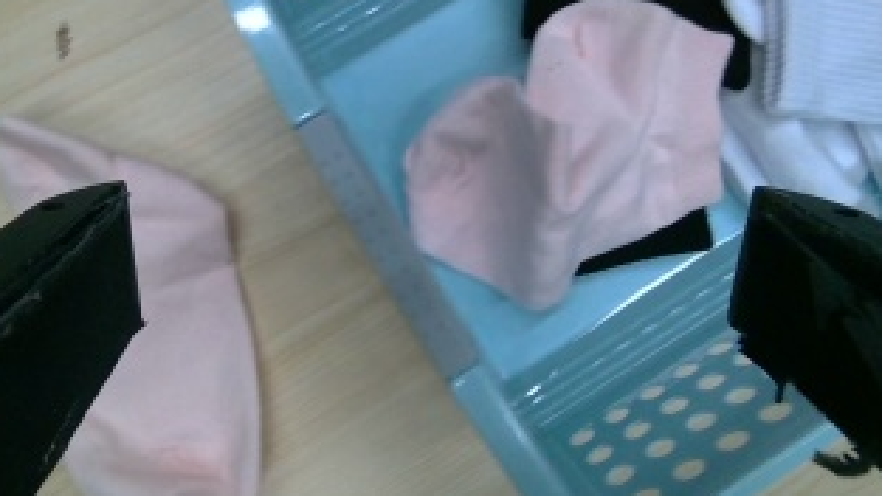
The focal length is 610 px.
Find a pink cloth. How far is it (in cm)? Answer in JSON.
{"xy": [559, 164], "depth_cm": 18.9}
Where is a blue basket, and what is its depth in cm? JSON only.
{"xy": [612, 393], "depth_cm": 23.2}
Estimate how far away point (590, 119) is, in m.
0.216
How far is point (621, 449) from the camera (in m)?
0.198
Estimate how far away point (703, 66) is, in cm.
22.3
